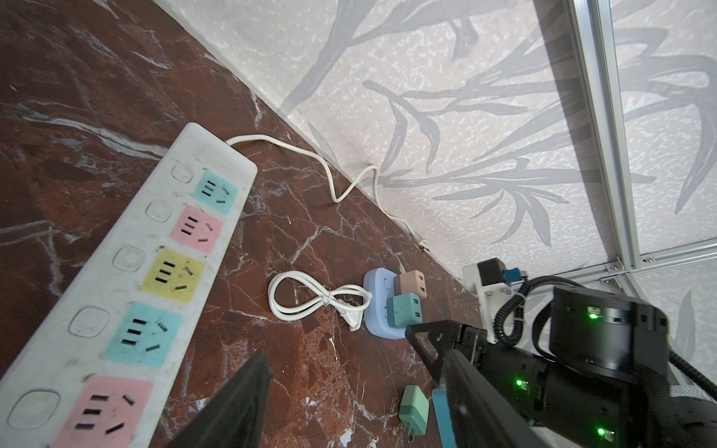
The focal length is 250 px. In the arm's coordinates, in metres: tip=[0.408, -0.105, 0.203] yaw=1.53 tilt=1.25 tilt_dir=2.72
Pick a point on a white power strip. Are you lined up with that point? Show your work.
White power strip: at (217, 154)
Going straight down, the gripper lands at: (172, 394)
Error right in the picture ≈ -0.042 m, ignoring height (the point only appears right of the landing spot because of the viewpoint)
Error up in the picture ≈ 0.198 m
Picture right, in the arm's axes = (cos(yaw), sin(yaw)) = (cos(1.53), sin(1.53)) = (0.041, 0.999)
Picture up, in the arm's axes = (-sin(yaw), cos(yaw)) = (-0.999, 0.041)
Move = error right × picture right + error up × picture up = -0.042 × (0.041, 0.999) + 0.198 × (-0.999, 0.041) = (-0.200, -0.034) m
New position = tip + move = (0.408, -0.105) + (-0.200, -0.034) = (0.208, -0.139) m
Length of the move = √((-0.200)² + (-0.034)²) = 0.203 m
Lined up (within 0.02 m)? 0.203 ≥ 0.02, so no
